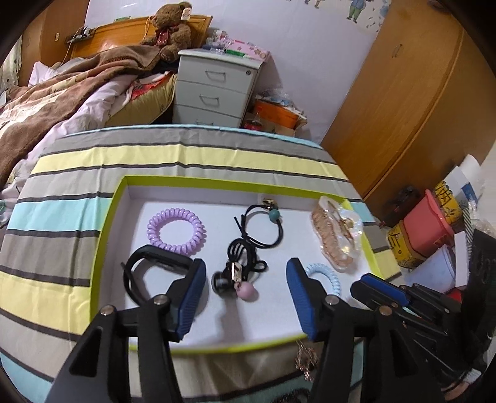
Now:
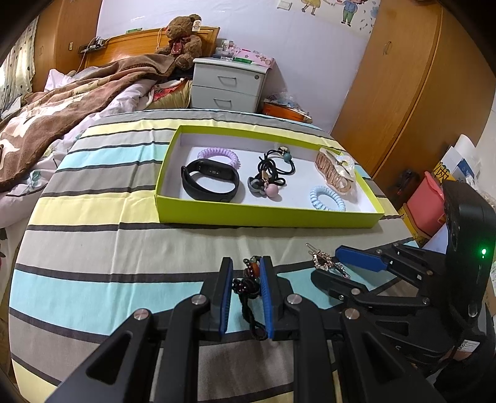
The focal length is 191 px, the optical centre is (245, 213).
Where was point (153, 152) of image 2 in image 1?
[96, 213]
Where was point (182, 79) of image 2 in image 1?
[166, 72]
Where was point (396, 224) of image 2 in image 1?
hidden
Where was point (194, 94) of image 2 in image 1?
[179, 90]
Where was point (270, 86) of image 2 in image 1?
[263, 82]
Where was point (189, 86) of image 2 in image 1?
[174, 81]
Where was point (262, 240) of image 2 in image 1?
[228, 362]
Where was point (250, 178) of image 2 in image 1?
[216, 275]
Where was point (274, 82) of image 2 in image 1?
[268, 77]
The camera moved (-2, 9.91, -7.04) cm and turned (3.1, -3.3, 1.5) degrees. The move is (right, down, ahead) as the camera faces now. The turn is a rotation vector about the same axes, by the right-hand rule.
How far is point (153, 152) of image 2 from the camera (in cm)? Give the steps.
Same point in image 1: (96, 213)
Lens distortion: too large to triangulate
Depth by eye ≈ 23.6 cm
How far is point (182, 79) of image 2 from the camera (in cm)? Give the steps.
Same point in image 1: (166, 72)
Lens distortion: too large to triangulate
Depth by eye ≈ 86.9 cm
